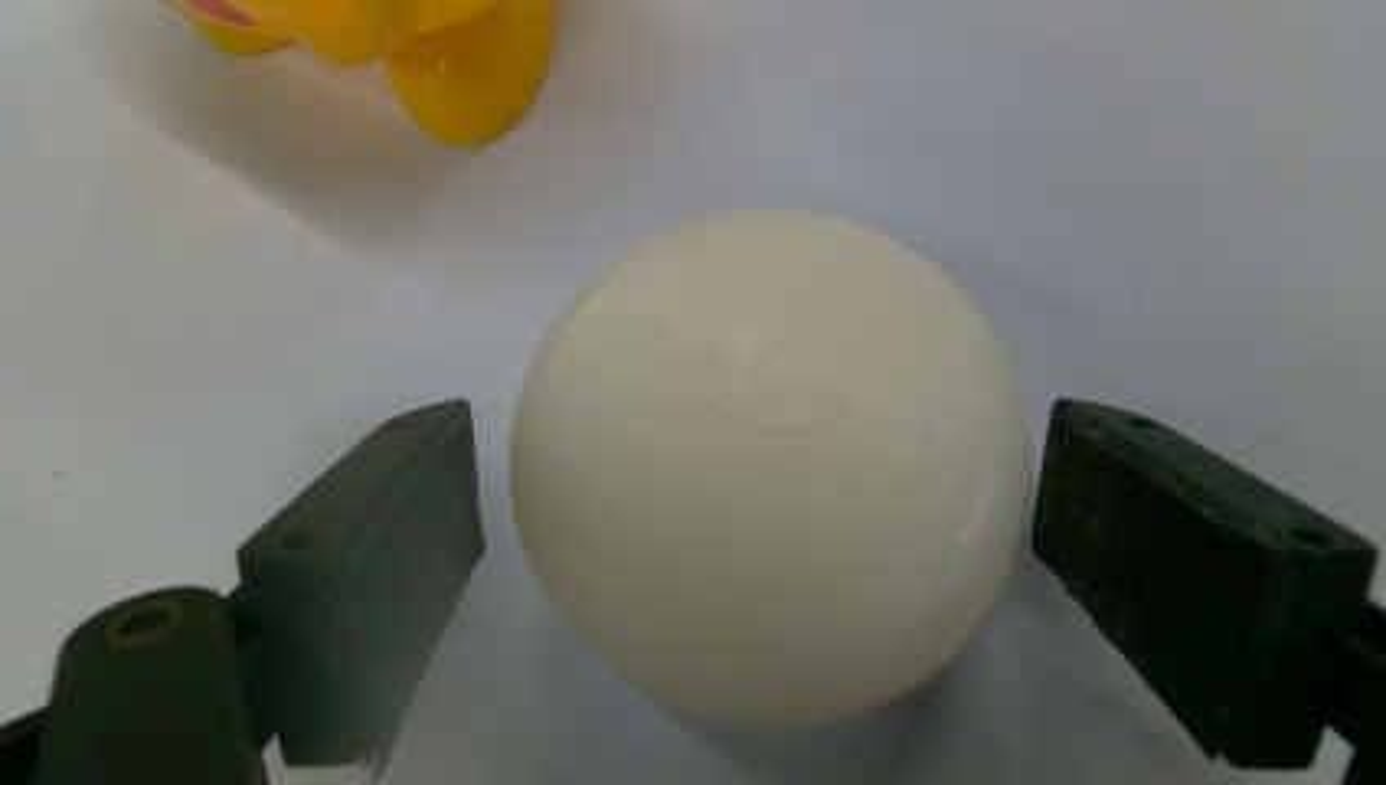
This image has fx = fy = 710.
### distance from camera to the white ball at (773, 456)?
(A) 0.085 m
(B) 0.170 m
A

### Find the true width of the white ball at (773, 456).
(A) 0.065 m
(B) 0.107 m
A

